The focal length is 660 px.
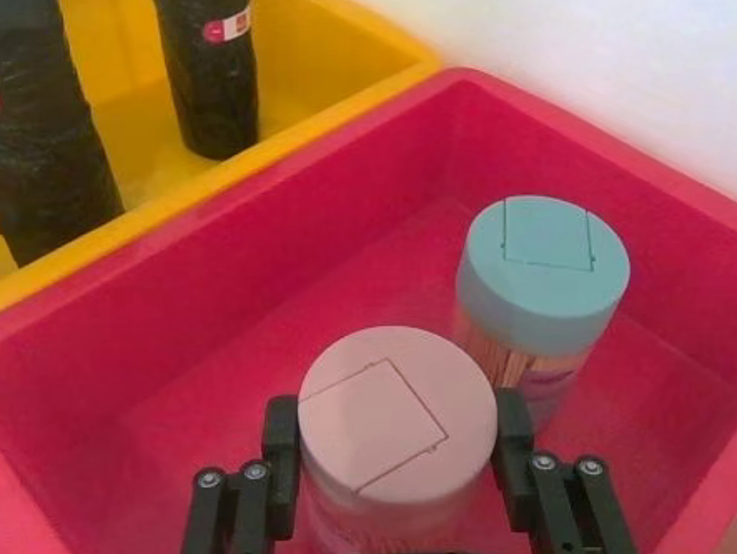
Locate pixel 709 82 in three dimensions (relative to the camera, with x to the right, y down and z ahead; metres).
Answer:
(0.126, -0.072, 0.240)

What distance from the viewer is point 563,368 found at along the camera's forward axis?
0.661 ft

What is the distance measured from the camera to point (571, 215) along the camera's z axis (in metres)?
0.20

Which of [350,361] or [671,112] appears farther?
[671,112]

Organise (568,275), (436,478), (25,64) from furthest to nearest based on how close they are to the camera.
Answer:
(25,64) → (568,275) → (436,478)

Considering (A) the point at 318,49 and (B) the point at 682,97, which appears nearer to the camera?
(B) the point at 682,97

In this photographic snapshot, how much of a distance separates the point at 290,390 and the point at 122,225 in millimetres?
87

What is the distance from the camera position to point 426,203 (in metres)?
0.31

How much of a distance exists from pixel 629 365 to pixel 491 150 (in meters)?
0.11

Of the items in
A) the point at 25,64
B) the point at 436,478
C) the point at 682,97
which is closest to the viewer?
the point at 436,478

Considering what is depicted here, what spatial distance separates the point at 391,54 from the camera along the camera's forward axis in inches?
11.70

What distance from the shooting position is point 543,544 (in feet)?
0.42

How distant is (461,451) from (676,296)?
5.80 inches

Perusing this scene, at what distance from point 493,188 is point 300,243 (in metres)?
0.09

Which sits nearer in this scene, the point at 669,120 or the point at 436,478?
the point at 436,478

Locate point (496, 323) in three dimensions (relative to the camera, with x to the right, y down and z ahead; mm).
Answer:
(37, 14, 192)

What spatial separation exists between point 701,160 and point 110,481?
9.78 inches

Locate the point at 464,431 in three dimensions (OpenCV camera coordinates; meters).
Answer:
(0.022, 0.036, 0.152)

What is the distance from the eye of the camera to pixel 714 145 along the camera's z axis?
0.25 m

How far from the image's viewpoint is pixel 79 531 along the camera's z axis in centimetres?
21.5

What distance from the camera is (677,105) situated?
0.823ft

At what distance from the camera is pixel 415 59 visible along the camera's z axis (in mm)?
290

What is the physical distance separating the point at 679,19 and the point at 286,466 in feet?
0.69
